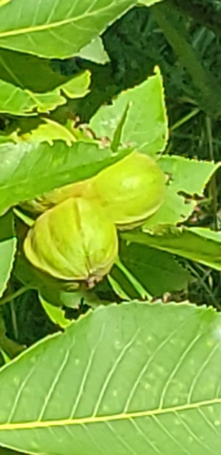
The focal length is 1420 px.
Please determine how far apart the green leaf at pixel column 137, row 117 and the immature hickory nut in husk at pixel column 73, row 242 are. I need it in centimetres. Round it. Use a full sentence. The distance of the green leaf at pixel column 137, row 117 from the immature hickory nut in husk at pixel column 73, row 242 is about 8 cm.
Would a 2.1 cm slot accommodate the immature hickory nut in husk at pixel column 73, row 242 widthwise? no
how far away is the green leaf at pixel column 137, row 117 from the camera in this shot
I need it in centimetres. Round it. Use a full sentence. In this image, the depth of the green leaf at pixel column 137, row 117 is roughly 58 cm.
